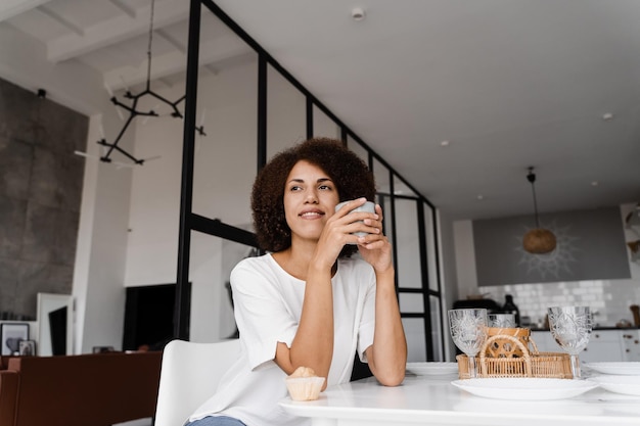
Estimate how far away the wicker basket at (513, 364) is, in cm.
106.6
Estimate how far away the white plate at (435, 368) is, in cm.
143.0
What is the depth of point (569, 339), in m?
1.062
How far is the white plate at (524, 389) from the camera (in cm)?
82.5
